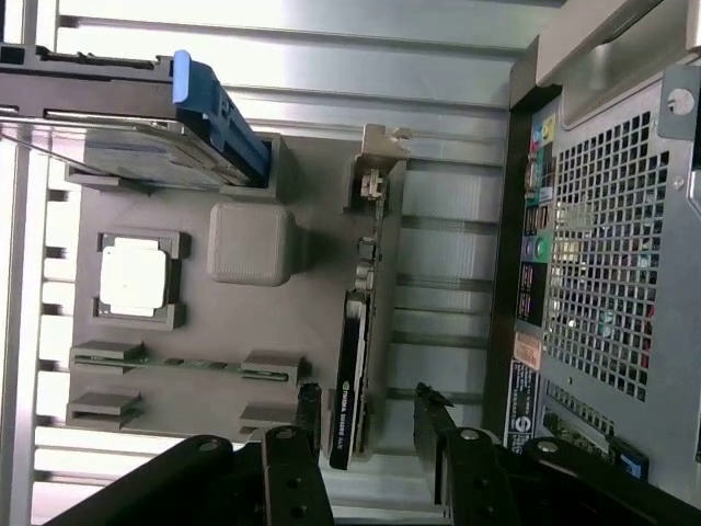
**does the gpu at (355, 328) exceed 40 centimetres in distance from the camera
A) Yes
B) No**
B

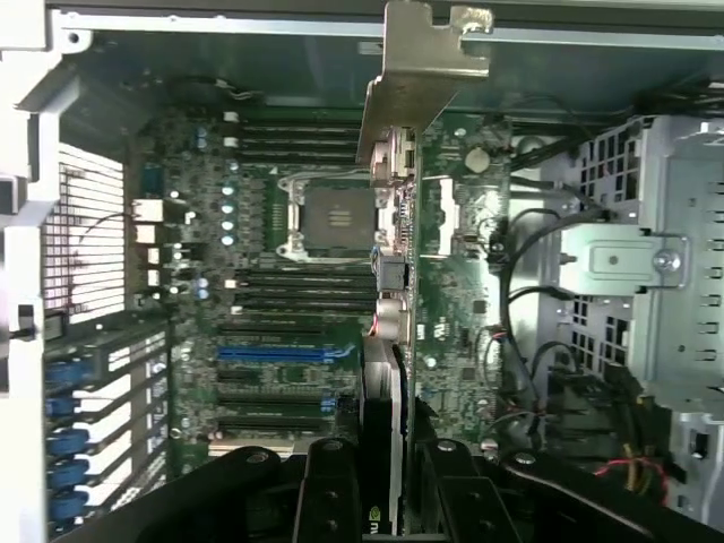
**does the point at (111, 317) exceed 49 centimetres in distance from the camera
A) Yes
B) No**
B

